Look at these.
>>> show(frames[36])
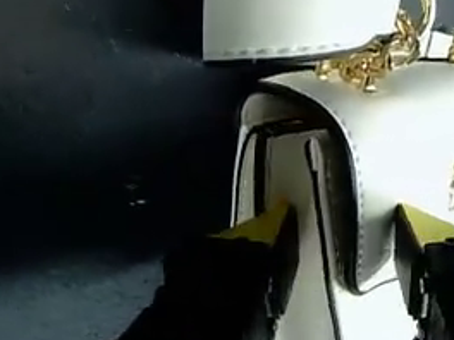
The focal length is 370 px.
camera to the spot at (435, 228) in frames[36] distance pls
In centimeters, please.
9.0 centimetres
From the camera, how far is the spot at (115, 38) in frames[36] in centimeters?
8.4 centimetres
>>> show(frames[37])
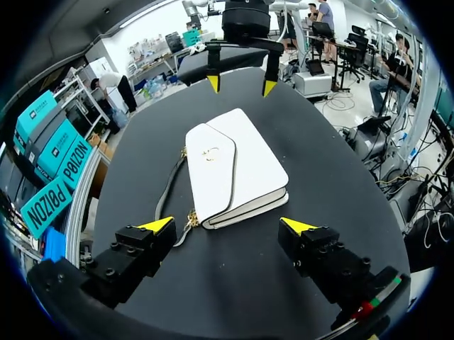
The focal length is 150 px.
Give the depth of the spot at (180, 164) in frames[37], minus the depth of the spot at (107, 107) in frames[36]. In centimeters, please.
24.6 centimetres
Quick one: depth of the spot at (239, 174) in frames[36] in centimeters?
12.1 centimetres
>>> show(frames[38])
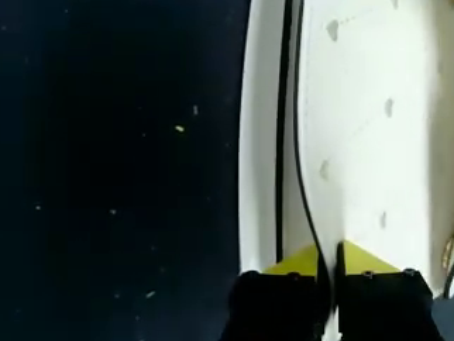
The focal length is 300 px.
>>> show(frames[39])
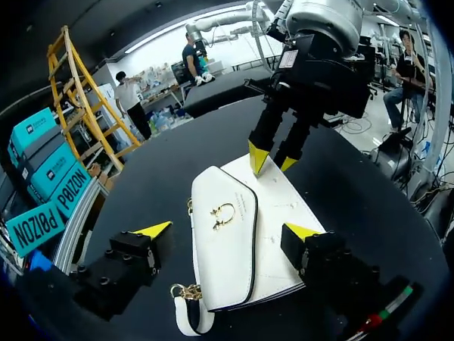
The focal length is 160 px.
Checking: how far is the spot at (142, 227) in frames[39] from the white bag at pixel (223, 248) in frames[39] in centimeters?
22.6 centimetres
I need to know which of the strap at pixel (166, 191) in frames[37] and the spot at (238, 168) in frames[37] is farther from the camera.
The strap at pixel (166, 191) in frames[37]
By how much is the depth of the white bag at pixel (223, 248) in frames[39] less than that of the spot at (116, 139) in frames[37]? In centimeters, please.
230.6 centimetres
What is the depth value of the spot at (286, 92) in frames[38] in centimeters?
12.6 centimetres
